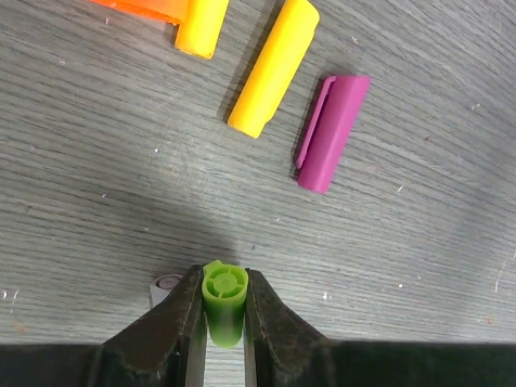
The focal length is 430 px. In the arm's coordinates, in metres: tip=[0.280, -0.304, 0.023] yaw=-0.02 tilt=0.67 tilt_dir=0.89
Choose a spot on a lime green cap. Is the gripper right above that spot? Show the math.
Lime green cap: at (224, 284)
Spot straight below the gripper: (214, 269)
Offset right in the image ≈ -0.011 m (as if seen from straight overhead; perspective puts the point's pixel right of the landing spot)
Offset up in the image ≈ 0.012 m (as if seen from straight overhead; perspective puts the point's pixel below the landing spot)
Image right, in the arm's axes = (cos(yaw), sin(yaw)) = (cos(-0.02), sin(-0.02)) = (1.000, -0.020)
Image up, in the arm's axes = (-sin(yaw), cos(yaw)) = (0.020, 1.000)
Move = offset right × image right + offset up × image up = -0.011 × (1.000, -0.020) + 0.012 × (0.020, 1.000) = (-0.011, 0.012) m
Target = tip + move = (0.280, -0.304) + (-0.011, 0.012) = (0.269, -0.292) m
Length of the move = √((-0.011)² + 0.012²) = 0.016 m
Lined up (within 0.02 m)? 0.016 < 0.02, so yes
